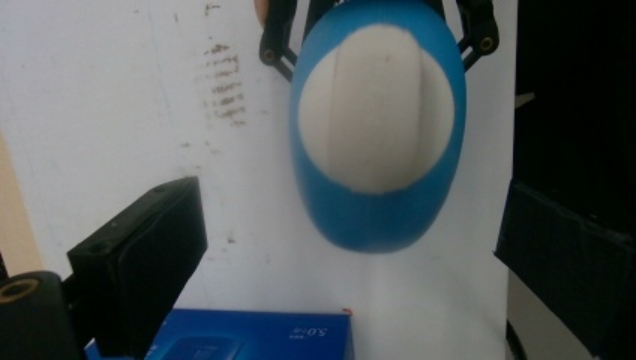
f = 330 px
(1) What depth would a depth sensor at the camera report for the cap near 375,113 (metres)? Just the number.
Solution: 0.075
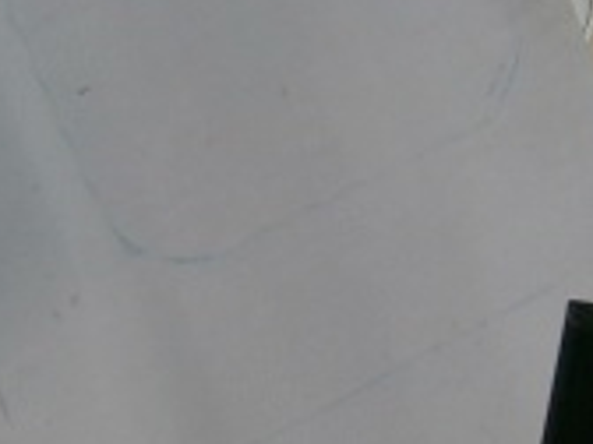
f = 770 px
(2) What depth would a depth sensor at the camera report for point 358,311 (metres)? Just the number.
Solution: 0.306
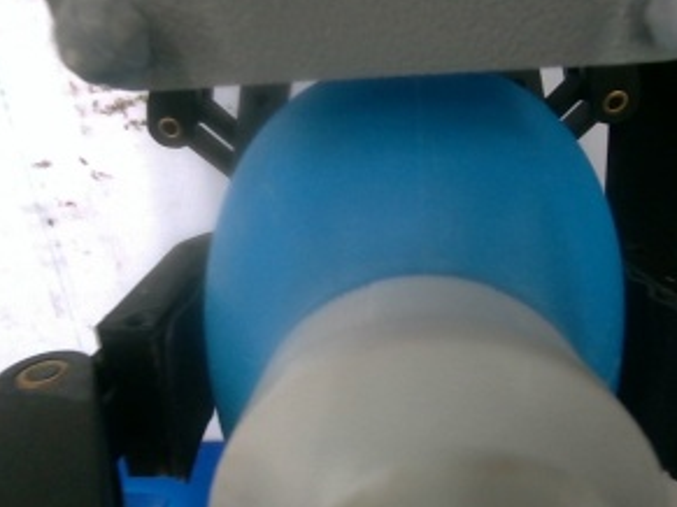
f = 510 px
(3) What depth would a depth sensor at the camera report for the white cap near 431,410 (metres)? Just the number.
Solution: 0.044
